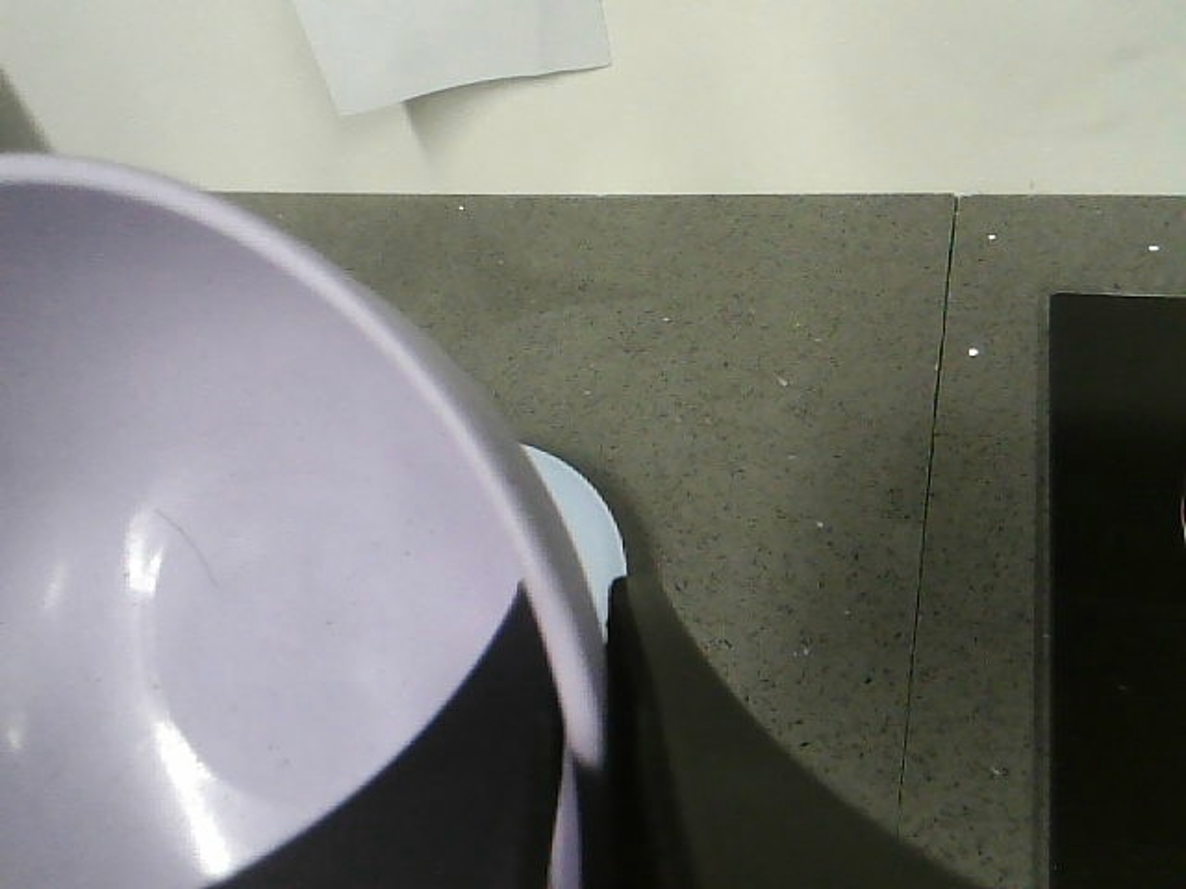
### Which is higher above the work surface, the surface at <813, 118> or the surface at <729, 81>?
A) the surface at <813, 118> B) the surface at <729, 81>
B

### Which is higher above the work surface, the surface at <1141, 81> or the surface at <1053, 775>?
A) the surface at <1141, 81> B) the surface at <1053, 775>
A

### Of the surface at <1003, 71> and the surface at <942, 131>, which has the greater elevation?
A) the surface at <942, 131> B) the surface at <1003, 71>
B

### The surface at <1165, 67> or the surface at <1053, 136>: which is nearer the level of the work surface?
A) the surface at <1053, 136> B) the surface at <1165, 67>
A

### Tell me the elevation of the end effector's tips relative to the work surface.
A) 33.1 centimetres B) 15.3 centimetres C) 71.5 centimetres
A

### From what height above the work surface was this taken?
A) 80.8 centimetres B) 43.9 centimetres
B

